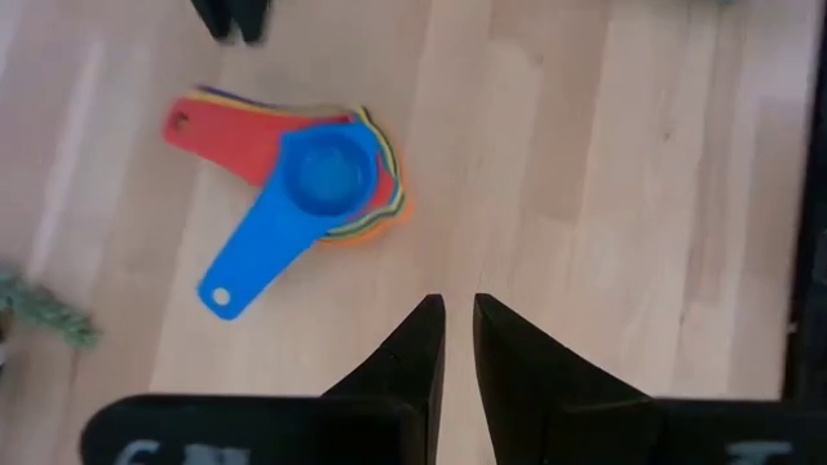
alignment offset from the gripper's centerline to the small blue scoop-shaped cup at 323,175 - 0.064 metres left / 0.007 metres up
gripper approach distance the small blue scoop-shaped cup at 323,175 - 0.140 metres
